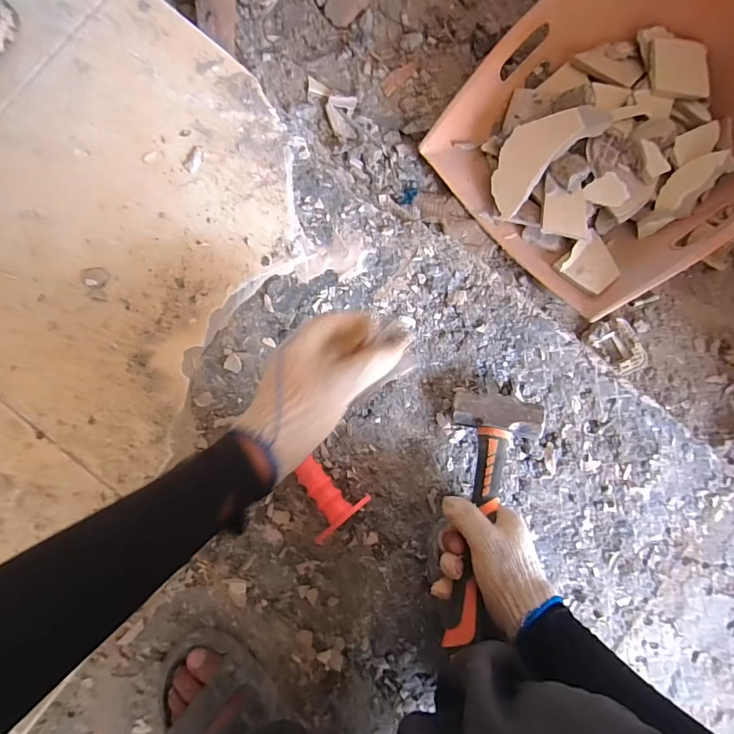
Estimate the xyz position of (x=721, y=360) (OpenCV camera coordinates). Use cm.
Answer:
(53.8, -1.1, 64.3)

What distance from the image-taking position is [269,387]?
331mm

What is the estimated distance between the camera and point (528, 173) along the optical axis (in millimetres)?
596

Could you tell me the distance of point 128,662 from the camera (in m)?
0.510

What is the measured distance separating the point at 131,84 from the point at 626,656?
0.958 m

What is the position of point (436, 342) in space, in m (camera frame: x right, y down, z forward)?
(0.089, -0.031, 0.541)

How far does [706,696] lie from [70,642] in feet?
2.355

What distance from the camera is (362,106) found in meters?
0.671

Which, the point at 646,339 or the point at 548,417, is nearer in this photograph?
the point at 548,417

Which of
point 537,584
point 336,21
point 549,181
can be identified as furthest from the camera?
point 336,21

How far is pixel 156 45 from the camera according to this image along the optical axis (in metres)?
0.535

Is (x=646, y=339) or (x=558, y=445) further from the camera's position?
(x=646, y=339)

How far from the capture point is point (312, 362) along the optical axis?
0.347 meters

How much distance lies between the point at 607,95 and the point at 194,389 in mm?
698

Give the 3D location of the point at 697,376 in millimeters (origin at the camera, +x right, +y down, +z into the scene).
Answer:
(502, 15, 644)

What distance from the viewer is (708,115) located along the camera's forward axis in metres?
0.596

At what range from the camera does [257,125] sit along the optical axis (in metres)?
0.534

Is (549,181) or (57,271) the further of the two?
(549,181)

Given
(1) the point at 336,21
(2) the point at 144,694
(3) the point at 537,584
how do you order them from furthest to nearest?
(1) the point at 336,21 → (2) the point at 144,694 → (3) the point at 537,584

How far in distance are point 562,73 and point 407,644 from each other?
83.3 centimetres

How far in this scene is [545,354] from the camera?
1.787 feet

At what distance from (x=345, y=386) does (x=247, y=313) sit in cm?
25.2

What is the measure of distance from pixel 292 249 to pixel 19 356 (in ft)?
1.177
